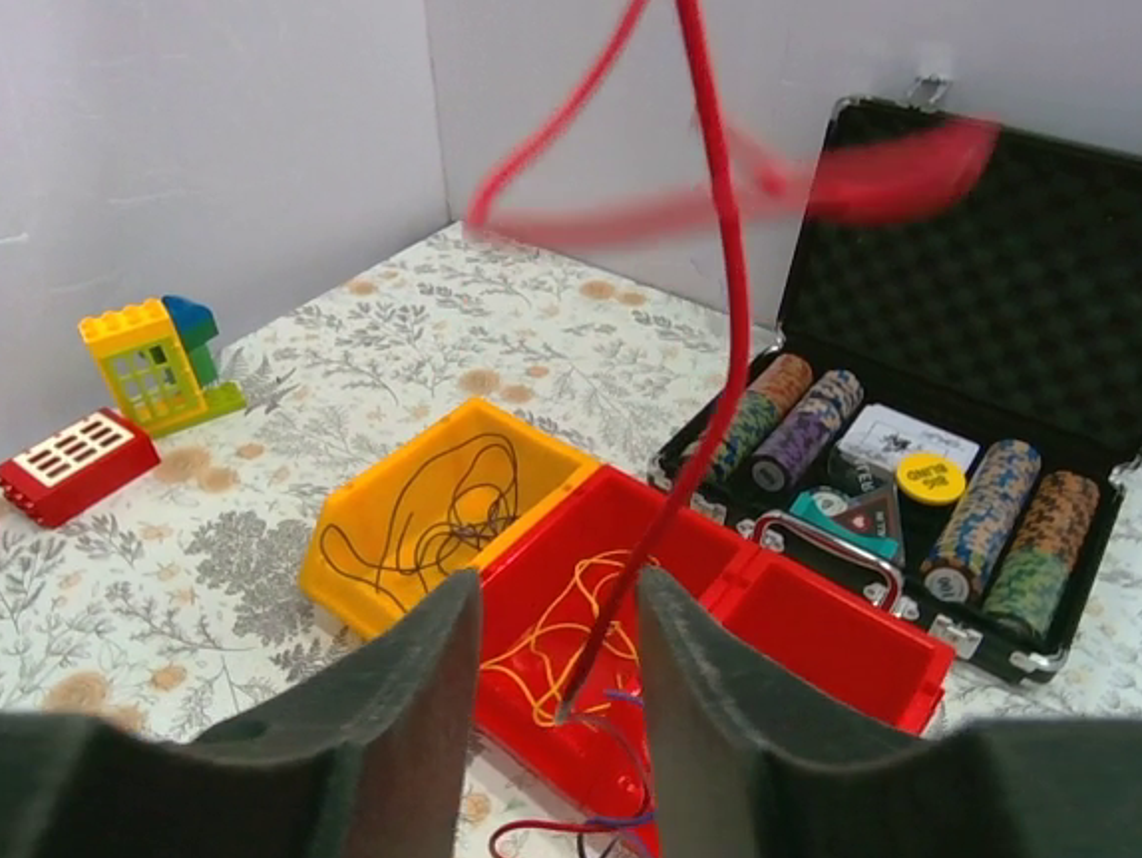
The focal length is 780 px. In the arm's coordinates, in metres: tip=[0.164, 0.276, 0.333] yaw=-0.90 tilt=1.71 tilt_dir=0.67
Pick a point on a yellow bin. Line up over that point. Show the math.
Yellow bin: at (355, 560)
Going straight down, the gripper lands: below the picture
Error right in the picture ≈ -0.146 m
Error up in the picture ≈ 0.258 m
Picture right, in the arm's axes = (cos(yaw), sin(yaw)) = (cos(-0.90), sin(-0.90)) = (0.622, -0.783)
Picture up, in the arm's axes = (-sin(yaw), cos(yaw)) = (0.783, 0.622)
Move = error right × picture right + error up × picture up = -0.146 × (0.622, -0.783) + 0.258 × (0.783, 0.622) = (0.111, 0.275) m
New position = tip + move = (0.164, 0.276) + (0.111, 0.275) = (0.275, 0.551) m
Distance to move = √(0.111² + 0.275²) = 0.297 m
Lined up before moving (within 0.02 m)? 0.297 ≥ 0.02, so no
